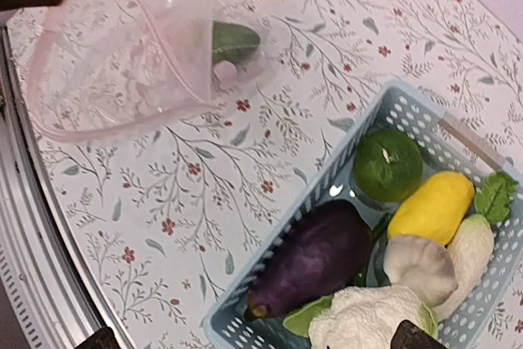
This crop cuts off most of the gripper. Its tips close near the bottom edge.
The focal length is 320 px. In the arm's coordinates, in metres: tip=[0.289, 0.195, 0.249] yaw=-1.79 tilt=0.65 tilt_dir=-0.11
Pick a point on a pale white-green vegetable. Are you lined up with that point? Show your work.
Pale white-green vegetable: at (417, 262)
Spot straight below the gripper: (272, 286)
Gap right in the image ≈ 0.132 m
Gap up in the image ≈ 0.013 m
Image right, in the arm's axes = (cos(yaw), sin(yaw)) = (cos(-1.79), sin(-1.79)) = (-0.217, -0.976)
Image up, in the arm's axes = (-sin(yaw), cos(yaw)) = (0.976, -0.217)
Move = gap right × image right + gap up × image up = 0.132 × (-0.217, -0.976) + 0.013 × (0.976, -0.217) = (-0.016, -0.132) m
New position = tip + move = (0.289, 0.195) + (-0.016, -0.132) = (0.273, 0.063) m
Distance to move = √((-0.016)² + (-0.132)²) = 0.133 m
Lined up (within 0.02 m)? 0.133 ≥ 0.02, so no
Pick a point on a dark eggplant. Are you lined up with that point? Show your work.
Dark eggplant: at (328, 248)
Spot straight below the gripper: (272, 286)
Gap right in the image ≈ 0.048 m
Gap up in the image ≈ 0.032 m
Image right, in the arm's axes = (cos(yaw), sin(yaw)) = (cos(-1.79), sin(-1.79)) = (-0.217, -0.976)
Image up, in the arm's axes = (-sin(yaw), cos(yaw)) = (0.976, -0.217)
Move = gap right × image right + gap up × image up = 0.048 × (-0.217, -0.976) + 0.032 × (0.976, -0.217) = (0.021, -0.054) m
New position = tip + move = (0.289, 0.195) + (0.021, -0.054) = (0.310, 0.141) m
Distance to move = √(0.021² + (-0.054)²) = 0.058 m
Lined up (within 0.02 m)? 0.058 ≥ 0.02, so no
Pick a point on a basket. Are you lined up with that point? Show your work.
Basket: at (259, 343)
Spot straight below the gripper: (272, 286)
Gap right in the image ≈ -0.014 m
Gap up in the image ≈ -0.060 m
Image right, in the arm's axes = (cos(yaw), sin(yaw)) = (cos(-1.79), sin(-1.79)) = (-0.217, -0.976)
Image up, in the arm's axes = (-sin(yaw), cos(yaw)) = (0.976, -0.217)
Move = gap right × image right + gap up × image up = -0.014 × (-0.217, -0.976) + (-0.060) × (0.976, -0.217) = (-0.056, 0.027) m
New position = tip + move = (0.289, 0.195) + (-0.056, 0.027) = (0.233, 0.222) m
Distance to move = √((-0.056)² + 0.027²) = 0.062 m
Lined up (within 0.02 m)? 0.062 ≥ 0.02, so no
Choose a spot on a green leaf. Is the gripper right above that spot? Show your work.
Green leaf: at (492, 201)
Spot straight below the gripper: (272, 286)
Gap right in the image ≈ 0.229 m
Gap up in the image ≈ 0.063 m
Image right, in the arm's axes = (cos(yaw), sin(yaw)) = (cos(-1.79), sin(-1.79)) = (-0.217, -0.976)
Image up, in the arm's axes = (-sin(yaw), cos(yaw)) = (0.976, -0.217)
Move = gap right × image right + gap up × image up = 0.229 × (-0.217, -0.976) + 0.063 × (0.976, -0.217) = (0.012, -0.237) m
New position = tip + move = (0.289, 0.195) + (0.012, -0.237) = (0.301, -0.042) m
Distance to move = √(0.012² + (-0.237)²) = 0.237 m
Lined up (within 0.02 m)? 0.237 ≥ 0.02, so no
